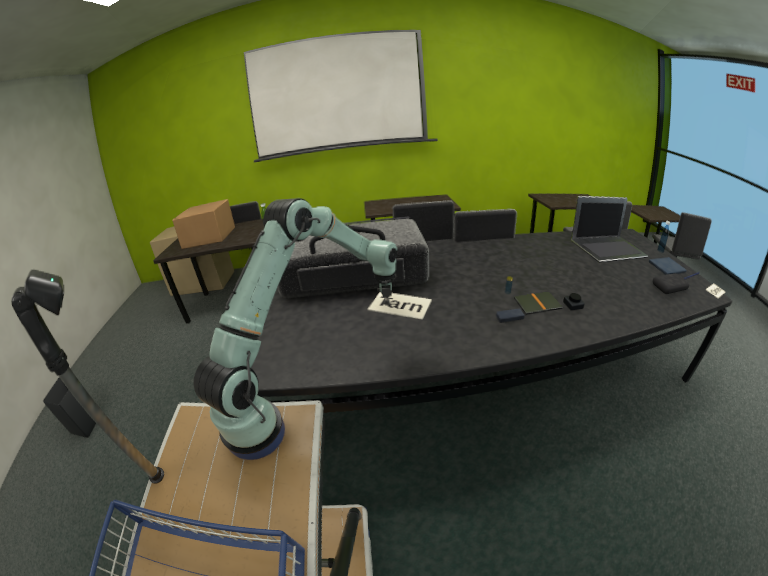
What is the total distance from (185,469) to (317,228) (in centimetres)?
72.3

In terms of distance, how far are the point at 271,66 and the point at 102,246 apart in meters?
3.05

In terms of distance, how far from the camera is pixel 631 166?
135.49 inches

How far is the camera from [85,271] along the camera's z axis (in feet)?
8.60

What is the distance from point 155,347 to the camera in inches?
99.23

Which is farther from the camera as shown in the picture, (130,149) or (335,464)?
(130,149)

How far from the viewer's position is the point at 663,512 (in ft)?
3.05

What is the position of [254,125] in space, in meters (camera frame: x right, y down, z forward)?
(-1.397, -1.753, 2.929)

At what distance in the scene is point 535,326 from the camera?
1.34 metres

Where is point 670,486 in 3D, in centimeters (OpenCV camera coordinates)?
(165.6, 114.7, 103.5)

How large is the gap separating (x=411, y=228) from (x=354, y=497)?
1.52 metres

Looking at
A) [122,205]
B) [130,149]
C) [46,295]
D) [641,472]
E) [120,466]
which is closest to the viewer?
[46,295]

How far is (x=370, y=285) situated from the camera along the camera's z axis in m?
1.68

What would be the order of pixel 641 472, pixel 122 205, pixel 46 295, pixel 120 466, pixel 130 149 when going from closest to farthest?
pixel 46 295
pixel 641 472
pixel 120 466
pixel 130 149
pixel 122 205

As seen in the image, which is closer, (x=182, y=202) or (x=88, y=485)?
(x=88, y=485)

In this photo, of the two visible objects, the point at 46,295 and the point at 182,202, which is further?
the point at 182,202

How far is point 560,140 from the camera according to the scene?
3.27 m

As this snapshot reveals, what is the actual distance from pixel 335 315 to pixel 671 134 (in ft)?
18.21

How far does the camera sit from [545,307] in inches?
56.63

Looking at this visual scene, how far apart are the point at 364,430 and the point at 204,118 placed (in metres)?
3.51

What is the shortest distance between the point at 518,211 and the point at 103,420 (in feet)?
13.86

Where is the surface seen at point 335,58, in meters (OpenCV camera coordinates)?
(-0.498, -2.357, 2.651)

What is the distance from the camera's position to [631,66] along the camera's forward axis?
265.6 centimetres
